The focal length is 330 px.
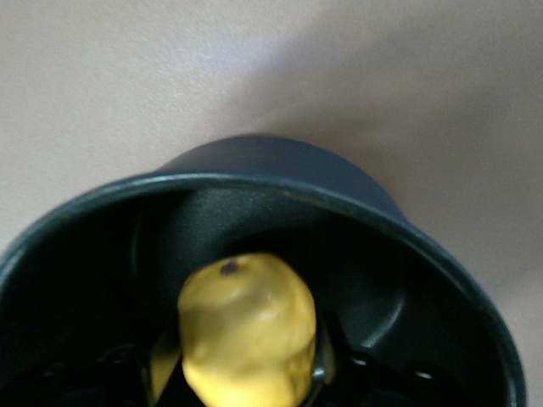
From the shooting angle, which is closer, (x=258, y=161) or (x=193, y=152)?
(x=258, y=161)

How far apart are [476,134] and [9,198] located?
0.243 metres

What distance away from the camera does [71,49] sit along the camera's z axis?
0.151 meters

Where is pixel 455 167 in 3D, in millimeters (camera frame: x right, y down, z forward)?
(84, -17, 150)

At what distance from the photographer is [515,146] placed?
14.4cm

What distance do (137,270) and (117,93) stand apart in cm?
9.3

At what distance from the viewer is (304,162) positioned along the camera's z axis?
0.113 m

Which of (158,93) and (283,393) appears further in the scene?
(158,93)

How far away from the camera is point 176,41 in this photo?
0.144m

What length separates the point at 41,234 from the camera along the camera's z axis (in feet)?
0.307

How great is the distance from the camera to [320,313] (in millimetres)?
153

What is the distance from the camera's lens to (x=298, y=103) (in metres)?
0.148

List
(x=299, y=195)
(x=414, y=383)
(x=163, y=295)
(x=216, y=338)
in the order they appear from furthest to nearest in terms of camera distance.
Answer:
(x=163, y=295) > (x=216, y=338) > (x=414, y=383) > (x=299, y=195)

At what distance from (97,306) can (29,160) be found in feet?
0.284

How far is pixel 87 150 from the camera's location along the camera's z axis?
168 millimetres

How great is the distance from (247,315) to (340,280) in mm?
65

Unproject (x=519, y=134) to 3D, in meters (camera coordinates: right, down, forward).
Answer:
(0.108, -0.031, 0.142)

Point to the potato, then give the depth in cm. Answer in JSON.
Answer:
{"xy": [247, 326], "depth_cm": 12.8}
